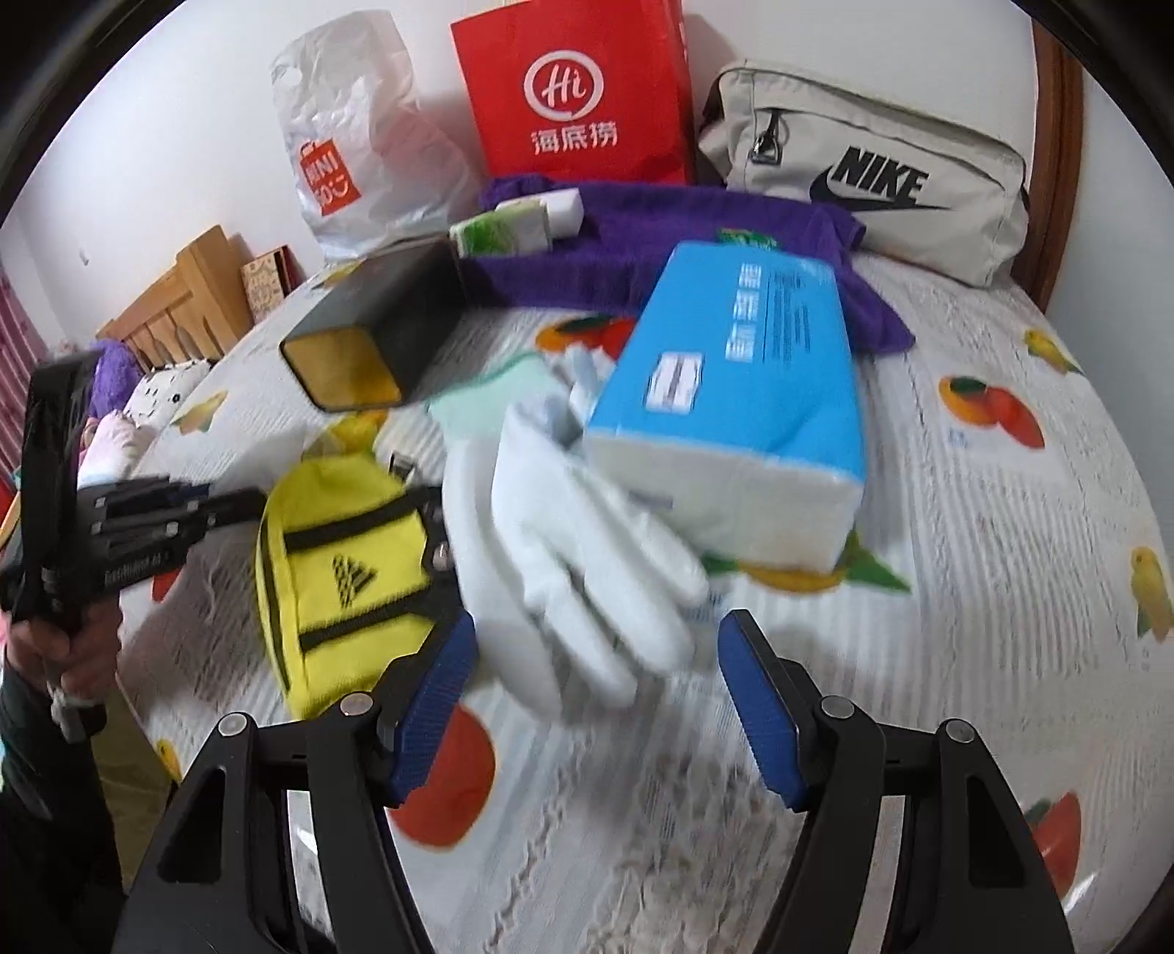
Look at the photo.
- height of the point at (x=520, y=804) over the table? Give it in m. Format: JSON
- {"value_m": 0.000}
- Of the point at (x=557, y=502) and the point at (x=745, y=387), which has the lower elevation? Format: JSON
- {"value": "point at (x=557, y=502)"}
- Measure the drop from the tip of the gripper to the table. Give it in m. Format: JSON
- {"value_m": 0.022}
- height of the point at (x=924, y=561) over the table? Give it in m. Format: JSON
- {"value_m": 0.000}
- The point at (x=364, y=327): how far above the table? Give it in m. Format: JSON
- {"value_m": 0.056}
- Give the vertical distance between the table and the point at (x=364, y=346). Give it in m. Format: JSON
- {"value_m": 0.045}
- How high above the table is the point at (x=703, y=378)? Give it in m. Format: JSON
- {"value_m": 0.057}
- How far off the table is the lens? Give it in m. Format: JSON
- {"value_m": 0.146}
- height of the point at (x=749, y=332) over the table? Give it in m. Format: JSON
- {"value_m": 0.059}
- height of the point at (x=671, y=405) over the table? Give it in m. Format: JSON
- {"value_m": 0.056}
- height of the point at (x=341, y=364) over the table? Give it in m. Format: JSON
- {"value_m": 0.035}
